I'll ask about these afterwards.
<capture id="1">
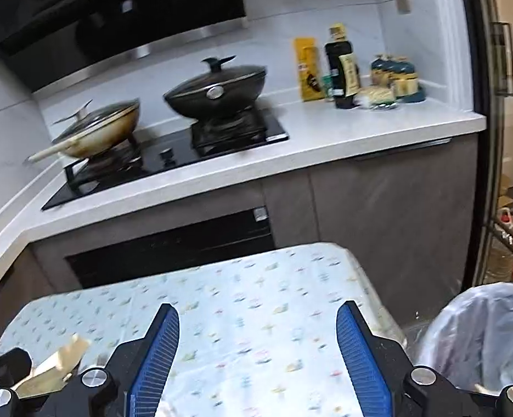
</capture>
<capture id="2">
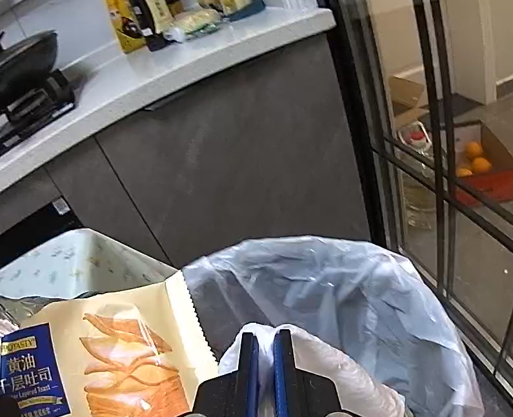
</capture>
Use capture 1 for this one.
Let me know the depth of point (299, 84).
Around 125.2 centimetres

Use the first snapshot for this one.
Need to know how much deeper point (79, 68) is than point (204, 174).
Around 29.8 centimetres

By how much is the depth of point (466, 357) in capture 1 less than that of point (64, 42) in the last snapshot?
67.5 centimetres

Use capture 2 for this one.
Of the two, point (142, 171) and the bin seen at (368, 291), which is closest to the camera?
The bin seen at (368, 291)

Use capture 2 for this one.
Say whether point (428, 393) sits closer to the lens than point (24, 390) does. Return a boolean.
False

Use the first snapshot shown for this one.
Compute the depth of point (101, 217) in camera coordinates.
Around 79.7 centimetres

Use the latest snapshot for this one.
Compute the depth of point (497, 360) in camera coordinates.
Around 80.5 centimetres

